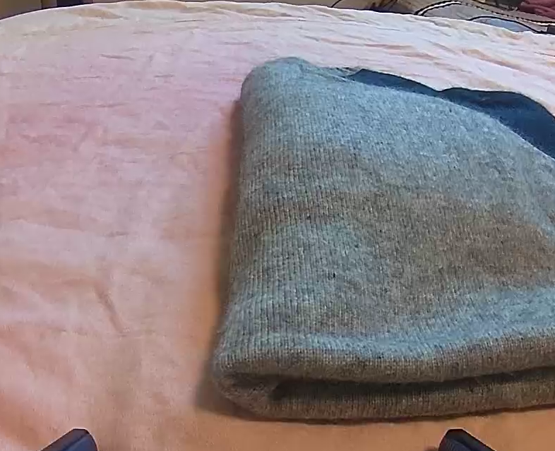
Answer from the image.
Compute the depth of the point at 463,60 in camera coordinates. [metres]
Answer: The depth is 0.533 m.
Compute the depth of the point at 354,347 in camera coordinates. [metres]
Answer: The depth is 0.144 m.
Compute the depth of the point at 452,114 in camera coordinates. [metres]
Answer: The depth is 0.259 m.
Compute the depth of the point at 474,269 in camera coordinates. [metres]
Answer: The depth is 0.184 m.
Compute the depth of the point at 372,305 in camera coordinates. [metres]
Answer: The depth is 0.162 m.
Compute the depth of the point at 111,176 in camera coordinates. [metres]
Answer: The depth is 0.267 m.
